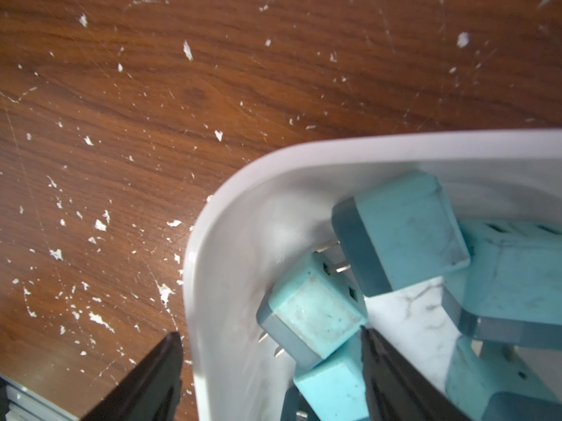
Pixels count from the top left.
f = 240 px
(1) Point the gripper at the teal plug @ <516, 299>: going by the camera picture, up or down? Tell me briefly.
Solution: Up, as the camera sees it.
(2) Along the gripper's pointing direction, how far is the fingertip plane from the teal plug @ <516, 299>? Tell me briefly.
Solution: 8 millimeters ahead.
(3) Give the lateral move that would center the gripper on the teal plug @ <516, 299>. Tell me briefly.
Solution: About 102 millimeters to the right.
